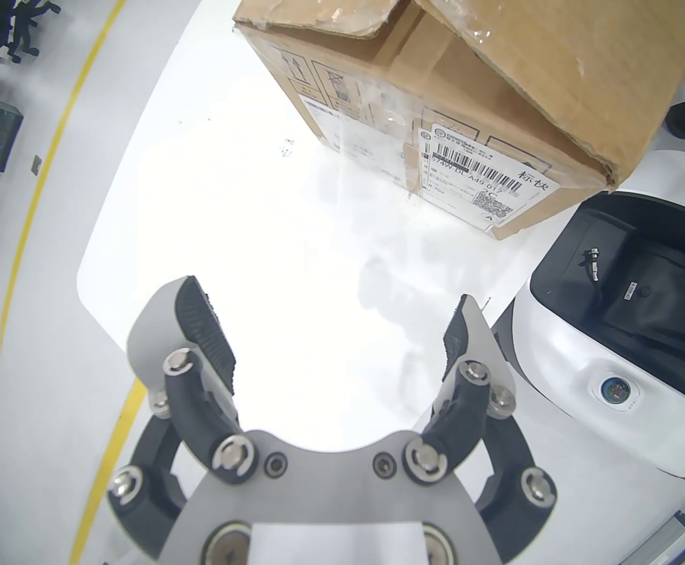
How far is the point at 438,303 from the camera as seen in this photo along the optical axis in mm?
276

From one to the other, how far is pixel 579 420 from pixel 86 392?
221.6cm

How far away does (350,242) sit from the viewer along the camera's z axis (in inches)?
11.92

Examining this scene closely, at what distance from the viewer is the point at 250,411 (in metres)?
0.344

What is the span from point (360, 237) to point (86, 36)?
2494 mm

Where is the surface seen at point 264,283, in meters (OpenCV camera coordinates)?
(-0.090, -0.004, 0.336)

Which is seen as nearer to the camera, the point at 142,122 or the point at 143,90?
the point at 142,122

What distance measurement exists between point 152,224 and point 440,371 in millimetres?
459

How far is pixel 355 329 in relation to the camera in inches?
11.91

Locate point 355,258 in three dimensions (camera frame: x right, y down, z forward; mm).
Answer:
(26, -33, 302)

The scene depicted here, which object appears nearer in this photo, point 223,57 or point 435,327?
point 435,327

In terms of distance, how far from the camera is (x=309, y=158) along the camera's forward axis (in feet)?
1.037

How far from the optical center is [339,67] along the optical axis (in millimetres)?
142

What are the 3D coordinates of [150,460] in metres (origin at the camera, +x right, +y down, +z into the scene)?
(-0.049, 0.046, 0.064)

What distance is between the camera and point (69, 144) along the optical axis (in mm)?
1433

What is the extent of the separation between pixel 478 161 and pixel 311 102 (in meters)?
0.146

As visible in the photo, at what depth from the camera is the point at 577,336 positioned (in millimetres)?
461

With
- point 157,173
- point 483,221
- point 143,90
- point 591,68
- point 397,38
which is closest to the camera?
point 591,68

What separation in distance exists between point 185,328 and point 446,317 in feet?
0.836

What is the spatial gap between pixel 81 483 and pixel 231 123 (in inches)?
94.33

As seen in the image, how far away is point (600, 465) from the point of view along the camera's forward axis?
69.2 centimetres

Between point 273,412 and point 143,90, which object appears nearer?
point 273,412

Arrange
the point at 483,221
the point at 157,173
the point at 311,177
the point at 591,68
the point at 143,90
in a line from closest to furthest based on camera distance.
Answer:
the point at 591,68 → the point at 483,221 → the point at 311,177 → the point at 157,173 → the point at 143,90
